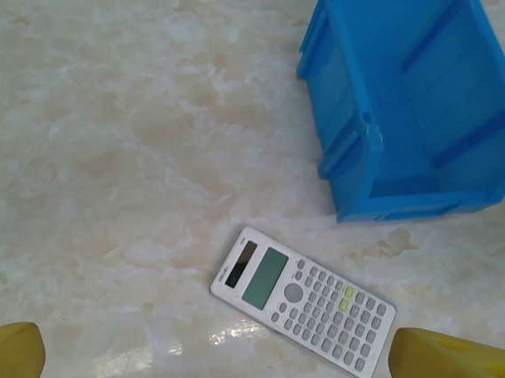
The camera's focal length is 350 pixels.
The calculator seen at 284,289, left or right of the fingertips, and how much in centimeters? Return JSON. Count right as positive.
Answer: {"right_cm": 6.6}
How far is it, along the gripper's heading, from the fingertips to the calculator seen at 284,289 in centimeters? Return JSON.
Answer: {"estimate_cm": 20.5}
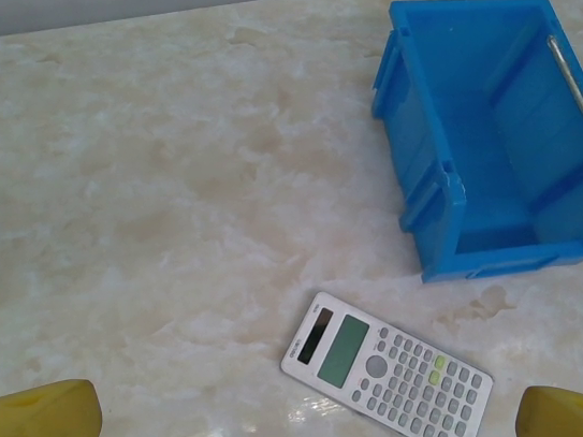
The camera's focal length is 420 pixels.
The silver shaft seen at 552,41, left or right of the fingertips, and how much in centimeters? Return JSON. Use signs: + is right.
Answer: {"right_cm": 22.0}
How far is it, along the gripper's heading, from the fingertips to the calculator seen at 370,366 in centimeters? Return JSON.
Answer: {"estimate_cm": 20.8}
